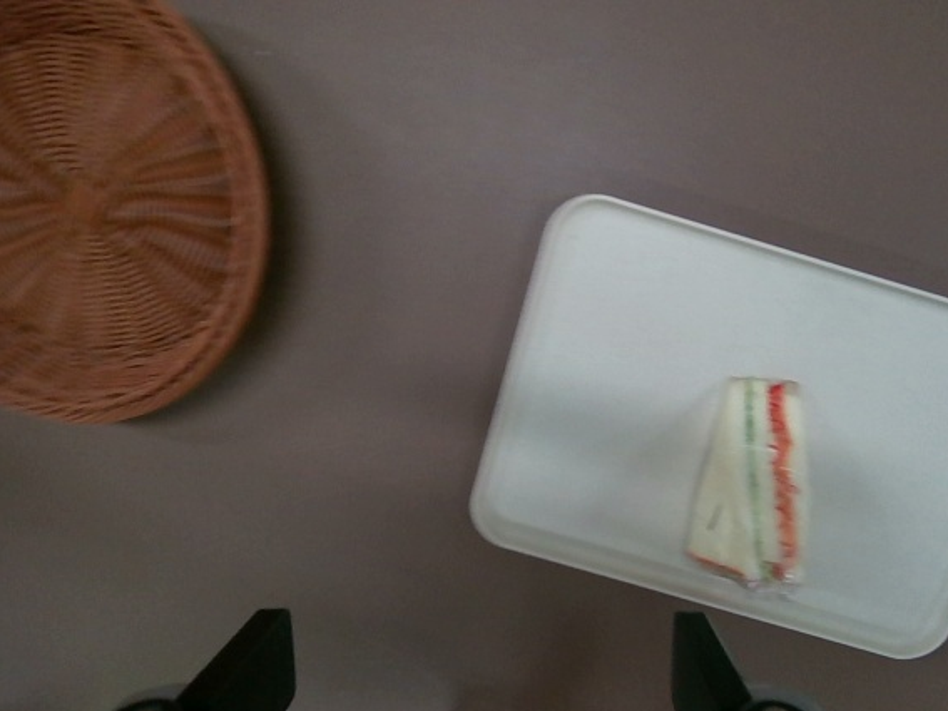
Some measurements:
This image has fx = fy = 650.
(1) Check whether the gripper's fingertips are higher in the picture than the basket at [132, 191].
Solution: no
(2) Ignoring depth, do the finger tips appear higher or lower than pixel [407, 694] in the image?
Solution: higher
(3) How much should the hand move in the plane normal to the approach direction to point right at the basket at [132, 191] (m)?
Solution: 0.265 to the left / 0.154 up
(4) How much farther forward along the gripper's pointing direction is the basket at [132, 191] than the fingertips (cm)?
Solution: 31.4
